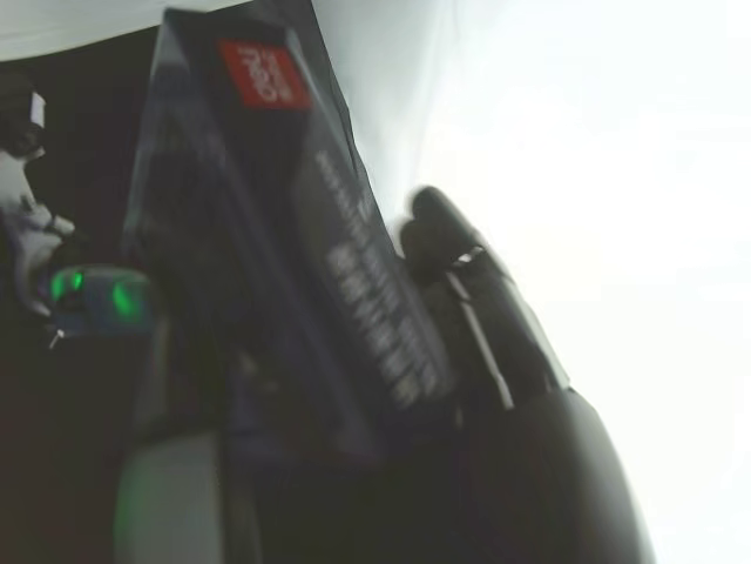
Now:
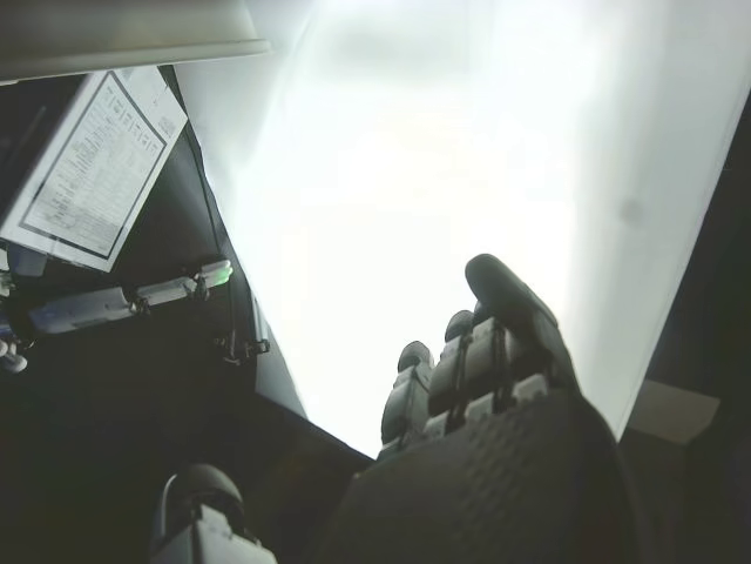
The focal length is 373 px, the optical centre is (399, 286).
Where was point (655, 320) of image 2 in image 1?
out of view
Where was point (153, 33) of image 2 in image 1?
out of view
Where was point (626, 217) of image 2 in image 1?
out of view
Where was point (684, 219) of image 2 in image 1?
out of view
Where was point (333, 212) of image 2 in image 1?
[529, 187]
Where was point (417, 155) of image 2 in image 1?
[728, 65]
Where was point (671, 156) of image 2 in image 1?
out of view
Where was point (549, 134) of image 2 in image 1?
out of view
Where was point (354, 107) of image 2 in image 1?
out of view
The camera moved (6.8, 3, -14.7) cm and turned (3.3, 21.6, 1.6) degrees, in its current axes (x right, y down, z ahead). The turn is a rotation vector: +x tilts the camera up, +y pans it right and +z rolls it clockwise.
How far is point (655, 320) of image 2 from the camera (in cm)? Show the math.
In image 1: out of view, so can't triangulate
Depth by eye ~ 31.5 cm
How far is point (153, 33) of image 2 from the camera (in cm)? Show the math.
In image 1: out of view, so can't triangulate
Depth by eye ~ 24.4 cm
